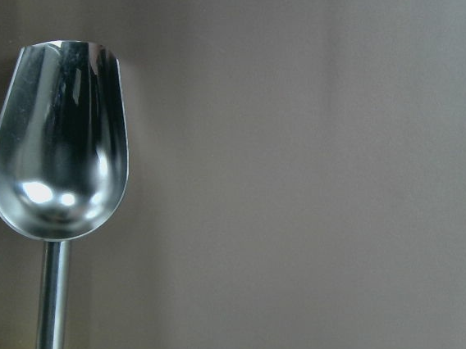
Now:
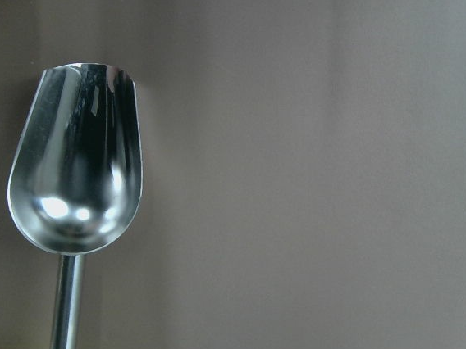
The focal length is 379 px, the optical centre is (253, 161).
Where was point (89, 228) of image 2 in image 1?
[75, 214]
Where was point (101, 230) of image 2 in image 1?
[87, 216]
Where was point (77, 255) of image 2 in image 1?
[62, 241]
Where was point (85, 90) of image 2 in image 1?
[67, 69]
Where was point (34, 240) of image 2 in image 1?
[16, 226]
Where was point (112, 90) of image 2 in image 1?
[95, 70]
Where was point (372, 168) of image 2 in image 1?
[369, 148]
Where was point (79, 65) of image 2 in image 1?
[60, 42]
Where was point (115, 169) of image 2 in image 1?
[100, 152]
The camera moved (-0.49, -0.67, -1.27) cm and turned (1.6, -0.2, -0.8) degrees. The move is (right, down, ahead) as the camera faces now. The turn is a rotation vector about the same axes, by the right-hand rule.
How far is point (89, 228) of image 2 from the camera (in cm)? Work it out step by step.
Match in image 1: (75, 214)
Lens distortion: small
Without the rotation = (75, 214) rotated by (-1.6, 0.2, 0.8) degrees = (75, 222)
Shift in x = 75 − 89 = -14 px
Pixels from centre = 75 − 253 = -178 px
Depth = (focal length × move right − pixels from centre × move ahead) ÷ shift = (379 × (-0.49) − (-178) × (-1.27)) ÷ (-14) = (-185.71 − 226.06) ÷ (-14) = -411.77 ÷ (-14) = 29.4 cm
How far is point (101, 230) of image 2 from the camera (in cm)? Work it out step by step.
Match in image 1: (87, 216)
Lens distortion: small
Without the rotation = (87, 216) rotated by (-1.6, 0.2, 0.8) degrees = (87, 224)
Shift in x = 87 − 101 = -14 px
Pixels from centre = 87 − 253 = -166 px
Depth = (focal length × move right − pixels from centre × move ahead) ÷ shift = (379 × (-0.49) − (-166) × (-1.27)) ÷ (-14) = (-185.71 − 210.82) ÷ (-14) = -396.53 ÷ (-14) = 28.3 cm
